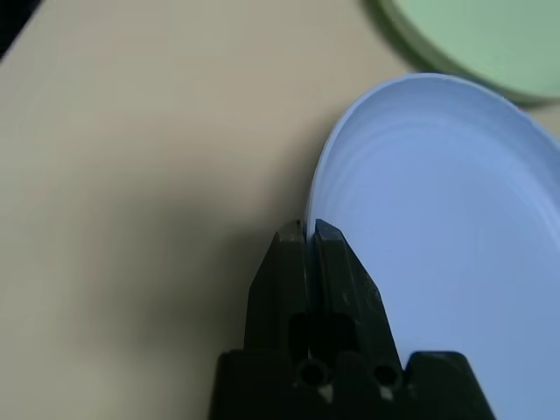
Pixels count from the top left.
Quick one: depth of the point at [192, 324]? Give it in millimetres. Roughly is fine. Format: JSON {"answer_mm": 150}
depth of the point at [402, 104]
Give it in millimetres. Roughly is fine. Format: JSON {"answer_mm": 167}
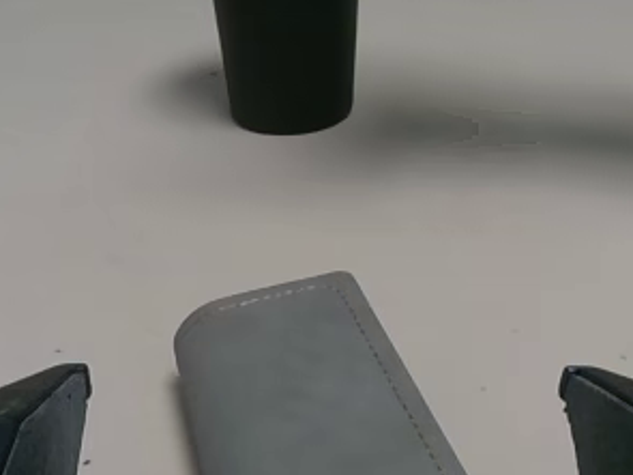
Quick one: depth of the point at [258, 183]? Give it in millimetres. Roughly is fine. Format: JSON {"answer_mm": 367}
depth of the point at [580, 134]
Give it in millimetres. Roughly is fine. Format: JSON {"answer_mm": 392}
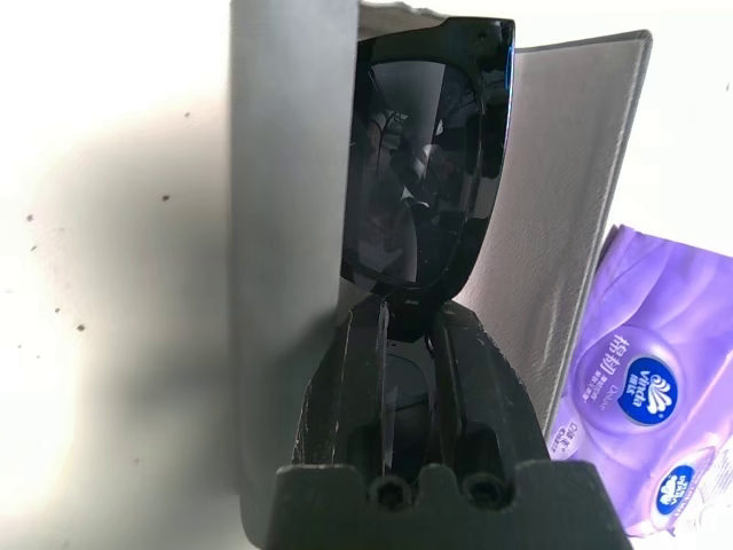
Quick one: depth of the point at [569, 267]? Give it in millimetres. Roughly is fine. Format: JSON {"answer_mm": 125}
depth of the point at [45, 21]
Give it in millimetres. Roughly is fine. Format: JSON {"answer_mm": 90}
